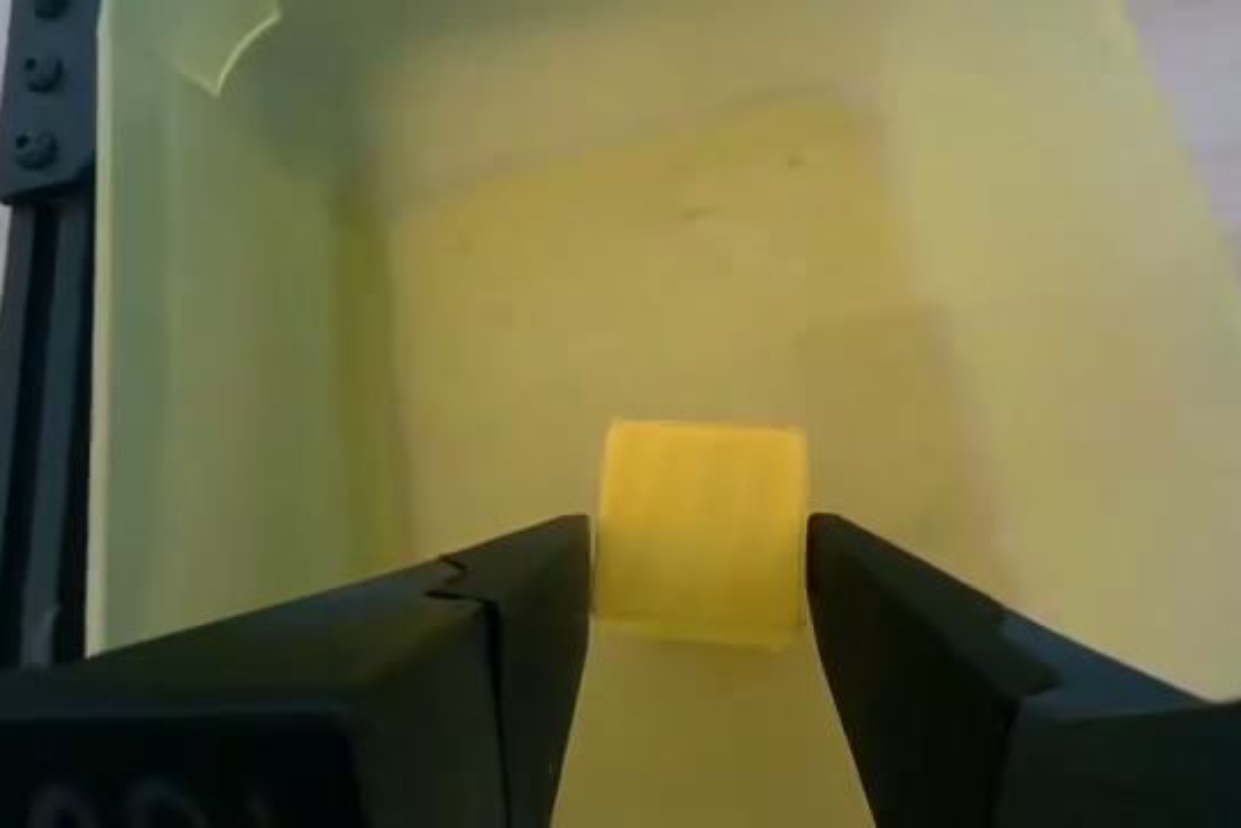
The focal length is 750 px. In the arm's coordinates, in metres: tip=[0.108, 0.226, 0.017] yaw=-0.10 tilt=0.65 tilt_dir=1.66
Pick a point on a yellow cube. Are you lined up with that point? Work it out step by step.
Yellow cube: pixel (697, 527)
Spot straight below the gripper: (698, 552)
Error right in the image ≈ 0.001 m
Error up in the image ≈ 0.003 m
Image right, in the arm's axes = (cos(yaw), sin(yaw)) = (cos(-0.10), sin(-0.10)) = (0.995, -0.100)
Image up, in the arm's axes = (-sin(yaw), cos(yaw)) = (0.100, 0.995)
Move = error right × image right + error up × image up = 0.001 × (0.995, -0.100) + 0.003 × (0.100, 0.995) = (0.001, 0.003) m
Target = tip + move = (0.108, 0.226) + (0.001, 0.003) = (0.109, 0.229) m
Length of the move = √(0.001² + 0.003²) = 0.003 m
Lined up (within 0.02 m)? 0.003 < 0.02, so yes
